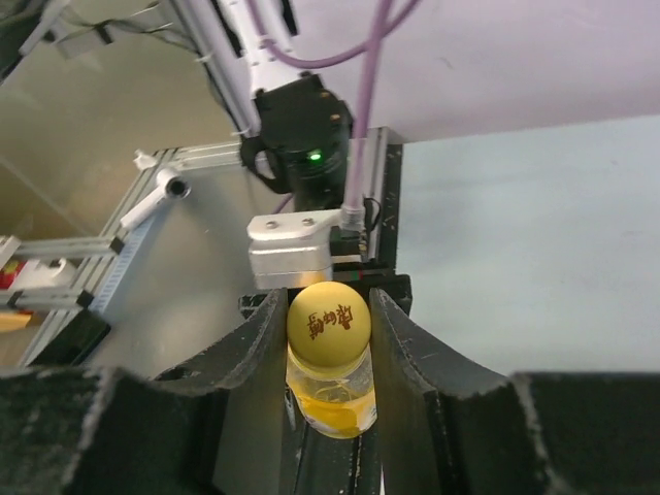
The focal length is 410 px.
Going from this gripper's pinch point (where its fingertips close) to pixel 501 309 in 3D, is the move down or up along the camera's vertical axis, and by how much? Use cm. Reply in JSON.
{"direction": "down", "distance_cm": 5.9}

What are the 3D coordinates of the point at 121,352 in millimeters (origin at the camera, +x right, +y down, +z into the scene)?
(-336, 161, 631)

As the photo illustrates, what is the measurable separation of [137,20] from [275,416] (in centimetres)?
79.8

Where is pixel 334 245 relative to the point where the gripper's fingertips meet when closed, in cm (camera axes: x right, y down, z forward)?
(0.1, -1.9, 6.5)

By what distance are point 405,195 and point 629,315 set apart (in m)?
0.35

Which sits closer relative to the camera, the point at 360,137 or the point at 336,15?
the point at 360,137

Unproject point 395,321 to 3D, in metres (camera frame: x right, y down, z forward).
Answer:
(0.016, 0.019, 0.107)

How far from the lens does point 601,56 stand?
2.103ft

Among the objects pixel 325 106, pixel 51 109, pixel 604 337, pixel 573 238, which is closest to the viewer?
pixel 325 106

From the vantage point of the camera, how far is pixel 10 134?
1224 mm

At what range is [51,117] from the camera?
113.4 centimetres

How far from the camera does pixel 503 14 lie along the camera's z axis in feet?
2.03

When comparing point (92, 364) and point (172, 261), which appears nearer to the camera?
point (92, 364)

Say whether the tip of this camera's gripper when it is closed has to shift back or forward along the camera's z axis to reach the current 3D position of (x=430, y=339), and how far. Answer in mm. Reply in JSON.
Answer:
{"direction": "back", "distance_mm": 55}

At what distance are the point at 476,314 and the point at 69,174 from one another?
136.2 centimetres

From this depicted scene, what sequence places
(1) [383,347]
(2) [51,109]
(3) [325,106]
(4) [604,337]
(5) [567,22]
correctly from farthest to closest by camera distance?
(2) [51,109]
(5) [567,22]
(4) [604,337]
(3) [325,106]
(1) [383,347]

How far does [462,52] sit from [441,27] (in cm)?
5.6

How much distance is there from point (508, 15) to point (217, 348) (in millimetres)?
718

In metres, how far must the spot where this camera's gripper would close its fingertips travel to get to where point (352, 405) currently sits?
0.07

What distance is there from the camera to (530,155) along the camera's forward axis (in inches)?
26.14

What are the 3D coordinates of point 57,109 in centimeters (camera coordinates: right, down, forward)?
(-77.0, -39.0, 110.7)

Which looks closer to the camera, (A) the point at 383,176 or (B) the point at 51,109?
(A) the point at 383,176

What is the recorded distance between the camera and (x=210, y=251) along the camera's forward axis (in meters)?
0.72

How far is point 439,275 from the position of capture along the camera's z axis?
567 millimetres

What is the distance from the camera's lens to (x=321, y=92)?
274 millimetres

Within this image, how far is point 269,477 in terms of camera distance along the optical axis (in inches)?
3.57

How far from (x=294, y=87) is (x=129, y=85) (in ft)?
2.75
